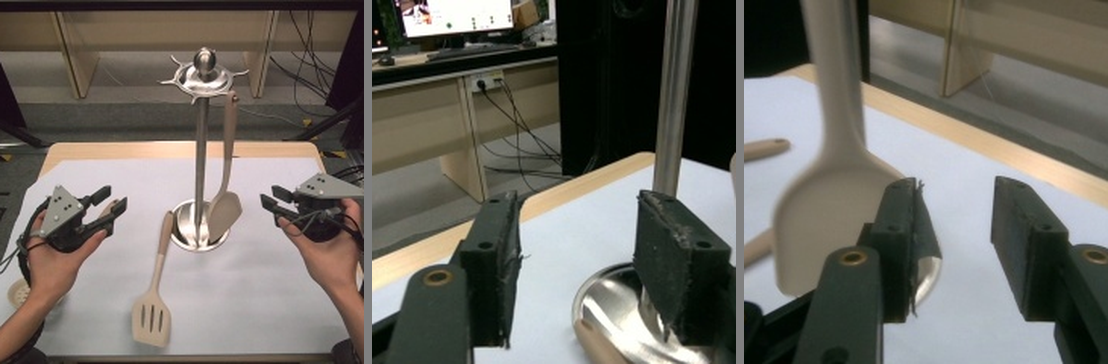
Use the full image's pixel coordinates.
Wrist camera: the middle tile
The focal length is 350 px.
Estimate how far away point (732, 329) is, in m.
0.067
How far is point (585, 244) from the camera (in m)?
0.427
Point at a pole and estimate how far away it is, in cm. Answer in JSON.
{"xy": [675, 89], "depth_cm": 21.7}
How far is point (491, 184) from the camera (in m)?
2.009
